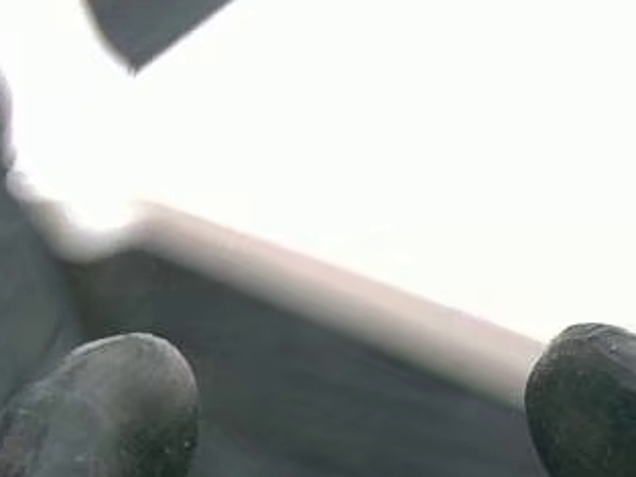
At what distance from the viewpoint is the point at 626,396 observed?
0.251ft

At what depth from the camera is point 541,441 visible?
0.10m

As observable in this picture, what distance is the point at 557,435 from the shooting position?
0.09 m

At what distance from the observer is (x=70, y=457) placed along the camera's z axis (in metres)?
0.07

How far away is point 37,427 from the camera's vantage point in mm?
68
